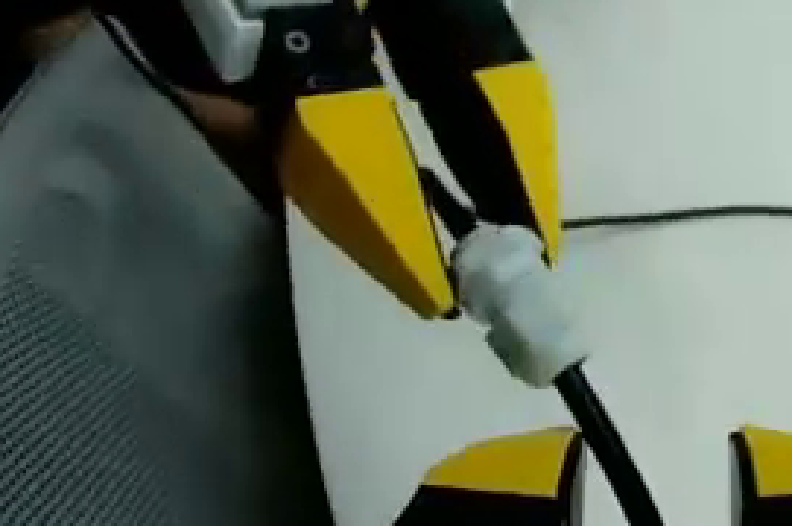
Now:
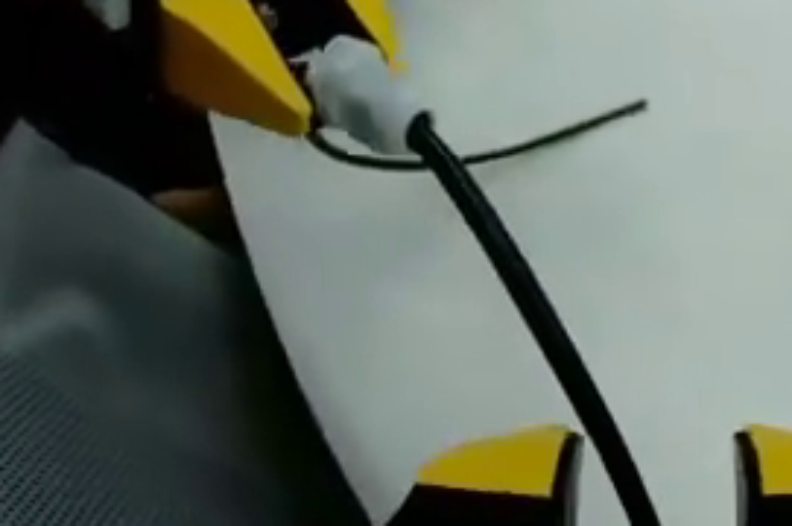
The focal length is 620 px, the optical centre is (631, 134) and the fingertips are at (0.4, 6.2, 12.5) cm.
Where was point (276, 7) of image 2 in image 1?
[426, 114]
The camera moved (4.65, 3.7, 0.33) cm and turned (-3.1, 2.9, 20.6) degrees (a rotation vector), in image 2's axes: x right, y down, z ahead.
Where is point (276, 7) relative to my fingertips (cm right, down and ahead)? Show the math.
Same point in image 1: (426, 114)
Lens distortion: too large to triangulate
Estimated depth ≈ 14.8 cm
Right of the camera ≈ -9.8 cm
Down from the camera ≈ -3.5 cm
Offset = (right, down, depth) − fingertips = (-9.8, -3.5, 14.8) − (0.4, 6.2, 12.5) = (-10.2, -9.7, 2.3) cm
If I closed now, would that point be between the fingertips? no
